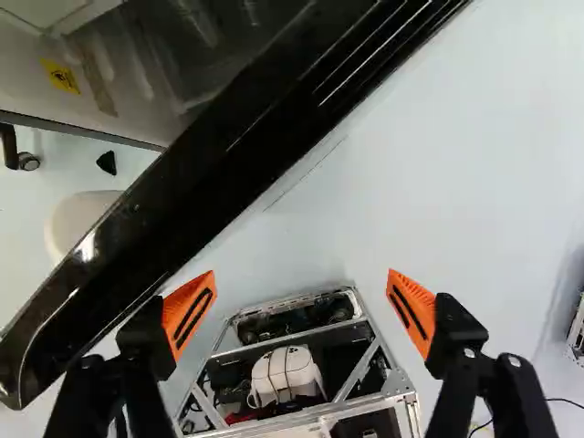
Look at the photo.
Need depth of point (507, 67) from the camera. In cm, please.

Depth: 77.8 centimetres.

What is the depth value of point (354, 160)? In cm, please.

That's 85.3 centimetres.

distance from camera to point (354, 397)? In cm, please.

The depth is 45.2 centimetres.

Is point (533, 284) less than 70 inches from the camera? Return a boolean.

True

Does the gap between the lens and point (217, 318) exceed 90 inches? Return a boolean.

False

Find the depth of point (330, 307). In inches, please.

Depth: 34.6 inches.

